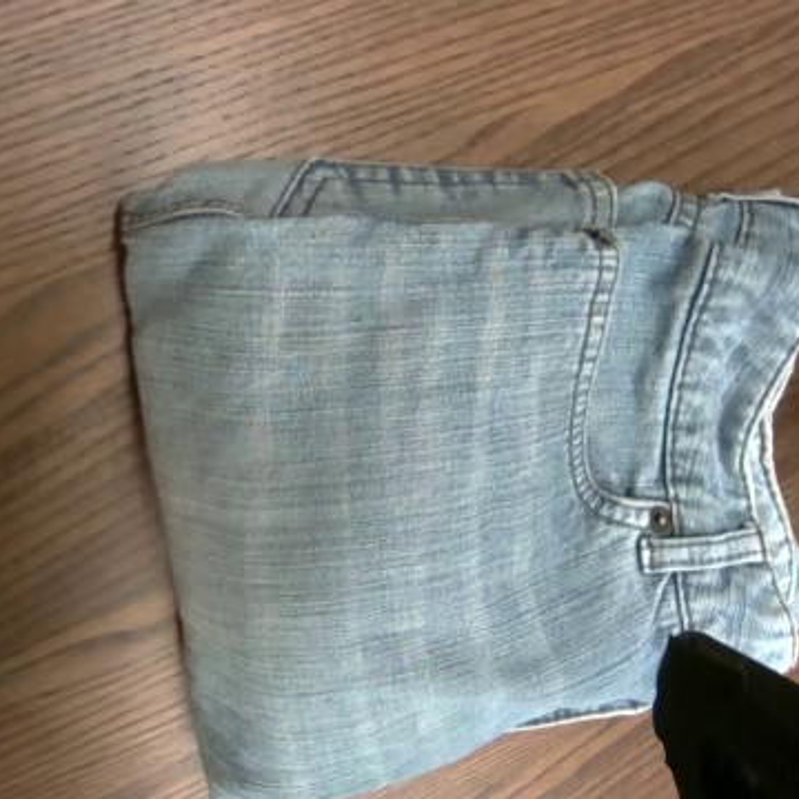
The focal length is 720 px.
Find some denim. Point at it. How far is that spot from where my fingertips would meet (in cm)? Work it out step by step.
Where the fingertips would meet: pixel (311, 656), depth ≈ 9.5 cm
Denim: pixel (464, 354), depth ≈ 23.3 cm
Ahead = object depth − fingertip depth = 23.3 − 9.5 = 13.8 cm
Right of the fingertips ≈ 4.8 cm
Down from the fingertips ≈ -4.9 cm
Total distance = √(ahead² + right² + down²) = √(13.8² + 4.8² + (-4.9)²) = 15.4 cm
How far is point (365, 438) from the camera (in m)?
0.229
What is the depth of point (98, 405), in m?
0.254
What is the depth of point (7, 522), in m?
0.254
